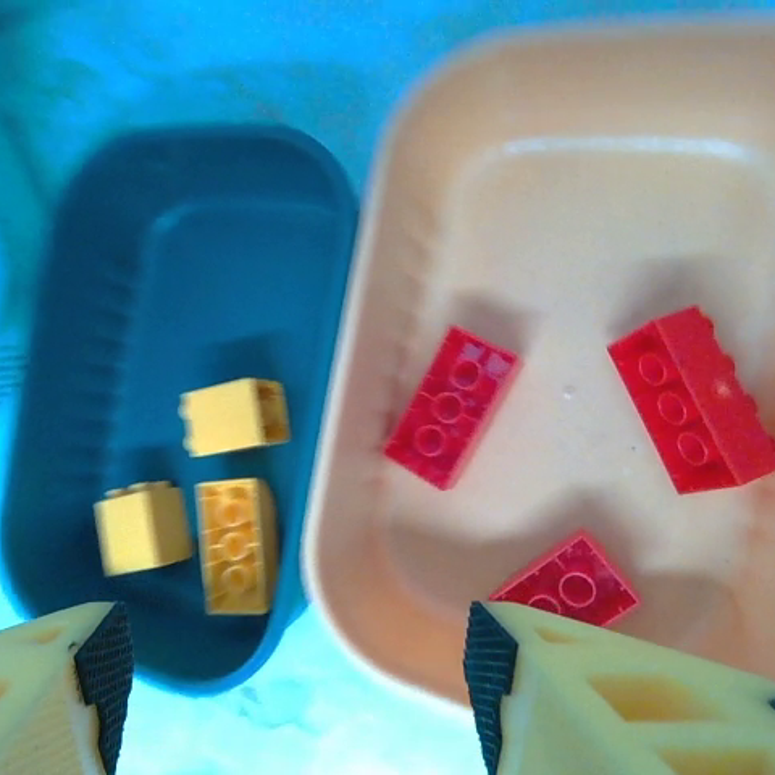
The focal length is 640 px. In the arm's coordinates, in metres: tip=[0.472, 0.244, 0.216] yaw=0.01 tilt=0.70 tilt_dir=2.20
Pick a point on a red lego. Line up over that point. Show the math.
Red lego: at (699, 415)
Going straight down, the gripper lands at: (500, 518)
Offset right in the picture ≈ 0.074 m
Offset up in the picture ≈ 0.040 m
Picture right, in the arm's axes = (cos(yaw), sin(yaw)) = (cos(0.01), sin(0.01)) = (1.000, 0.010)
Picture up, in the arm's axes = (-sin(yaw), cos(yaw)) = (-0.010, 1.000)
Move = offset right · picture right + offset up · picture up = 0.074 · (1.000, 0.010) + 0.040 · (-0.010, 1.000) = (0.074, 0.041) m
Target = tip + move = (0.472, 0.244) + (0.074, 0.041) = (0.546, 0.285) m
Length of the move = √(0.074² + 0.041²) = 0.085 m
Lined up already (within 0.02 m)? 0.085 ≥ 0.02, so no
